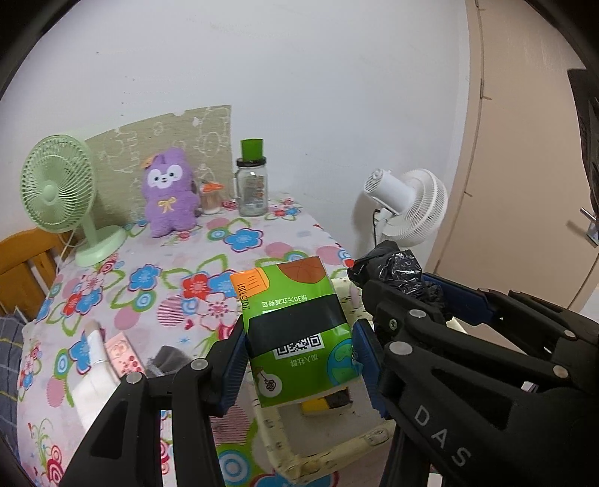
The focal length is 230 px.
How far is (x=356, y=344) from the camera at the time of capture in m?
0.098

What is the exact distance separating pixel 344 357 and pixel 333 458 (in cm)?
7.2

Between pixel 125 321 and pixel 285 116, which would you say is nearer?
pixel 125 321

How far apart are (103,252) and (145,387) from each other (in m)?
0.539

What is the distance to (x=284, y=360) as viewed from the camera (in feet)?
0.303

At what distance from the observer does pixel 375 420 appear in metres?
0.191

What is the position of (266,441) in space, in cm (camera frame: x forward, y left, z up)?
(10.9, 2.2, -11.0)

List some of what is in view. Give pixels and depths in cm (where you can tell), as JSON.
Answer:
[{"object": "green tissue pack", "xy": [296, 333], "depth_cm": 10.0}, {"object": "pink packet", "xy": [124, 356], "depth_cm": 22.0}, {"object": "purple plush", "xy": [170, 195], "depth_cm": 45.1}, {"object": "white tube", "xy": [96, 348]}, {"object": "green lid", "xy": [252, 150], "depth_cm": 46.4}, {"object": "black roll", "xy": [397, 270], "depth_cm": 12.3}]

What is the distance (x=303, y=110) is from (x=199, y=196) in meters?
0.384

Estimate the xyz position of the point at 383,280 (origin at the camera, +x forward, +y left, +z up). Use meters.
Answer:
(0.121, -0.045, -0.010)

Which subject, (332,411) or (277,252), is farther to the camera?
(277,252)

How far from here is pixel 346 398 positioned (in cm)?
19.3

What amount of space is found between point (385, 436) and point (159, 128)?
0.704m

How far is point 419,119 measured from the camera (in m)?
0.717

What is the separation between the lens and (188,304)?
318 mm

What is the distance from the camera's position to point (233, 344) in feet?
0.296

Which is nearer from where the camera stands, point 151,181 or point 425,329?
point 425,329

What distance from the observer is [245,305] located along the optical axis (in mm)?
106
